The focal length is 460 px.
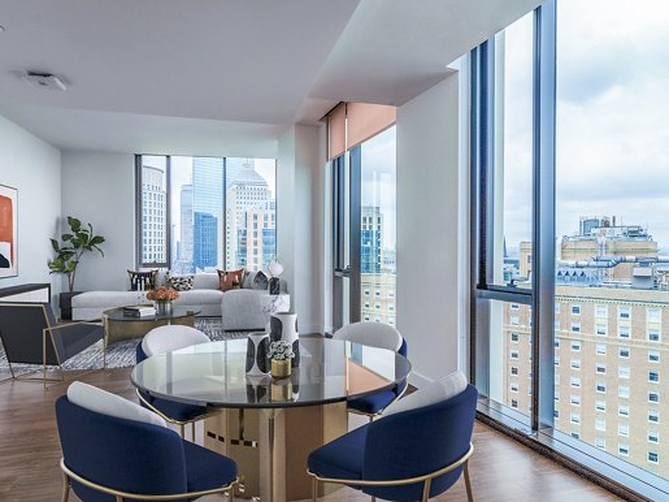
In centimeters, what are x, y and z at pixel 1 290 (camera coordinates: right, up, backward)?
(-413, -49, -561)

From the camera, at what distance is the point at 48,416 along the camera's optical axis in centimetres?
331

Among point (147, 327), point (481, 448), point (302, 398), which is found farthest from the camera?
point (147, 327)

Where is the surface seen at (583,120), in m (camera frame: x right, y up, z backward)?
(1.48, 0.77, -2.72)

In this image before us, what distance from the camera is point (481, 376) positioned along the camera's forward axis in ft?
11.8

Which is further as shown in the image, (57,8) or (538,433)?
(538,433)

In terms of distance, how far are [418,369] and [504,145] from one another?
2.02 meters

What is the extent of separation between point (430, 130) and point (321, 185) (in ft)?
10.0

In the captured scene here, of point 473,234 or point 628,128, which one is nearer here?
point 628,128

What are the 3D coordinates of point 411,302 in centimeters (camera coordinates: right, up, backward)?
(70, -47, -420)

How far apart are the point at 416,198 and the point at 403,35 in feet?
4.82

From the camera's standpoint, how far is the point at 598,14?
2.63m

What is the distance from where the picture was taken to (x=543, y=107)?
9.62 ft

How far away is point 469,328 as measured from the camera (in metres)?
3.61

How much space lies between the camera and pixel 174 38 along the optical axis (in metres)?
2.65

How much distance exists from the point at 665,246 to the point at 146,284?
7355 mm

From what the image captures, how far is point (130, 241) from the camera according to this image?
8724 millimetres

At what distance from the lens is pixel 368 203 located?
553 centimetres

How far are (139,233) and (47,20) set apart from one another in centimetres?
696

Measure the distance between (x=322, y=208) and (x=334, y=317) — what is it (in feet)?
5.27

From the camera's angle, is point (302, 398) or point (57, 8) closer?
point (302, 398)

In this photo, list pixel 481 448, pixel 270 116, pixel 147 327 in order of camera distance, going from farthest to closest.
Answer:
pixel 147 327, pixel 270 116, pixel 481 448

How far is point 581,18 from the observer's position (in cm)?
271
